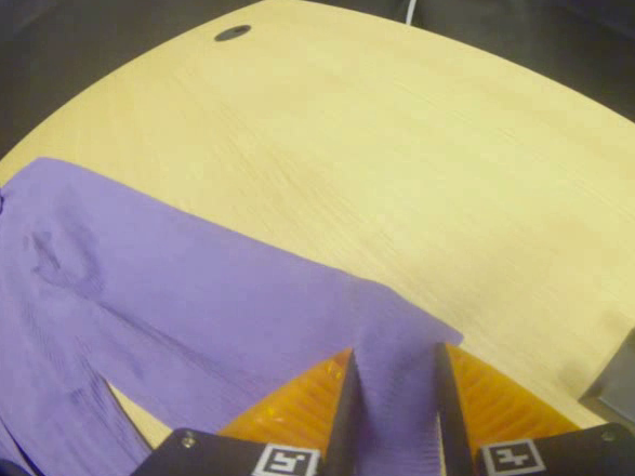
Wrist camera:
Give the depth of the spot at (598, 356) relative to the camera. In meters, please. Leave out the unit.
0.117
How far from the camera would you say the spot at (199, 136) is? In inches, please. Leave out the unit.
10.8
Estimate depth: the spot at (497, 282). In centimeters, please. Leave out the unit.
15.3
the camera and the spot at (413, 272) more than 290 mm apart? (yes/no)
no
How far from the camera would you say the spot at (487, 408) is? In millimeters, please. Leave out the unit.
84
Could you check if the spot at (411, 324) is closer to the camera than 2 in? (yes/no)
no
